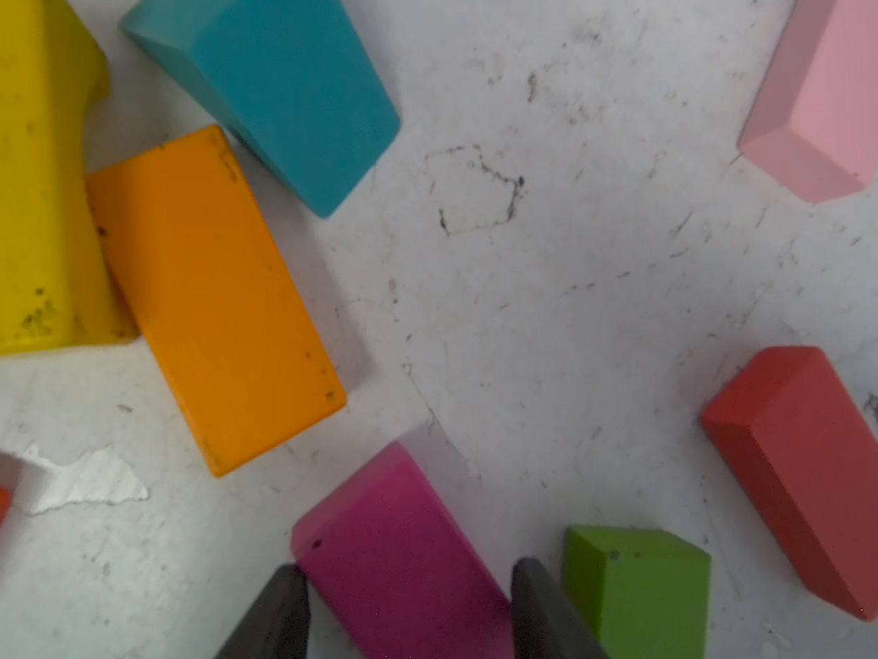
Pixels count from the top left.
Suppose the green block seen at (633, 576) is rotated so it points at the teal block seen at (240, 23). Does it then point right or left in the camera's view?
A. right
B. left
=> B.
A graduated filter darkens the photo progressively toward its top edge. Which of the green block seen at (633, 576) or the pink block seen at (845, 58) gets darkened more?
A. the green block
B. the pink block
=> B.
Suppose another picture is butted against this photo's left edge. Is the pink block seen at (845, 58) nearer that shared border than the opposite edge?
A. yes
B. no
=> B.
If a pointer landed on the red block seen at (785, 425) when it was meant for the green block seen at (633, 576), which direction would correct it, left or right?
A. left
B. right
=> A.
If both were identical tools, which would look smaller to this wrist camera, the pink block seen at (845, 58) or the teal block seen at (240, 23)?
A. the teal block
B. the pink block
=> B.
To place a caption next to the pink block seen at (845, 58) inside the gap between the pink block seen at (845, 58) and the gripper, should it sit to the left or right of the pink block seen at (845, 58)?
A. left
B. right
=> A.
